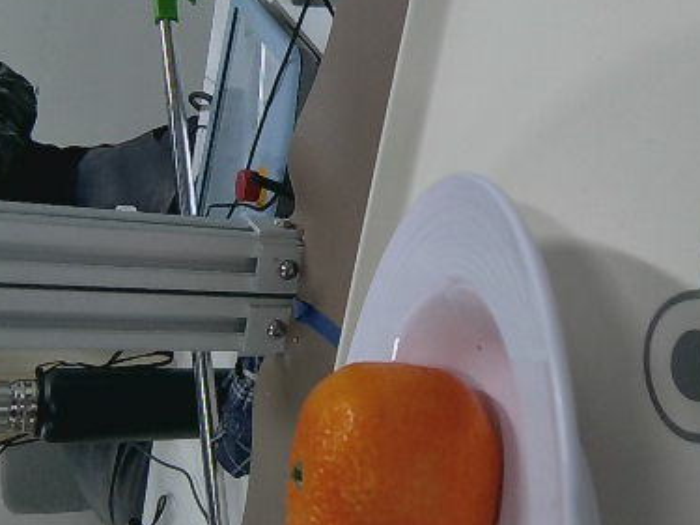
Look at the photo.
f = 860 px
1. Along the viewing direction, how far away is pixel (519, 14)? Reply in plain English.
From the viewpoint of this photo, pixel (519, 14) is 26.8 centimetres away.
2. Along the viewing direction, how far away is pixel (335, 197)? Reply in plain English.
From the viewpoint of this photo, pixel (335, 197) is 41.6 centimetres away.
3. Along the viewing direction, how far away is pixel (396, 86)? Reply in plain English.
From the viewpoint of this photo, pixel (396, 86) is 33.2 centimetres away.
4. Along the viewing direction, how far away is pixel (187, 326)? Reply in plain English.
From the viewpoint of this photo, pixel (187, 326) is 43.7 centimetres away.
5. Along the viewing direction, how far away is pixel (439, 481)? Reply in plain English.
From the viewpoint of this photo, pixel (439, 481) is 21.3 centimetres away.
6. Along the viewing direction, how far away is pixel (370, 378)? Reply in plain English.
From the viewpoint of this photo, pixel (370, 378) is 22.7 centimetres away.
